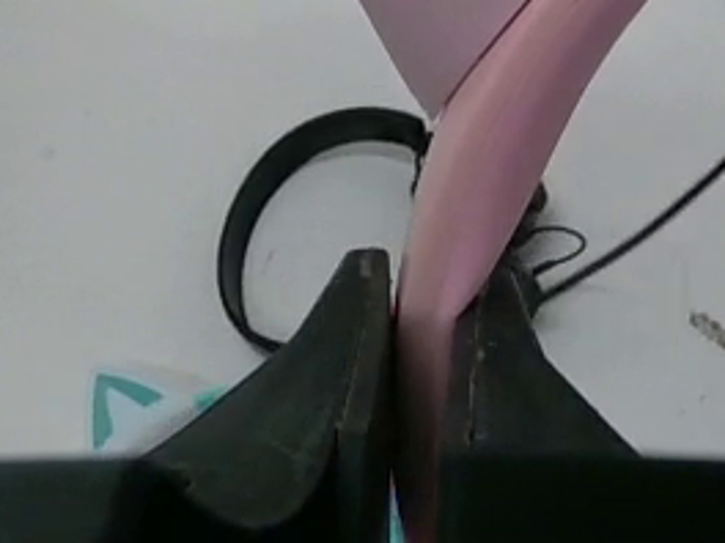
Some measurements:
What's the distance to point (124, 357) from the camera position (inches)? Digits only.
22.6
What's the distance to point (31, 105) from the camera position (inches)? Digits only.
26.1
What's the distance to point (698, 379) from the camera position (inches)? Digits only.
20.9
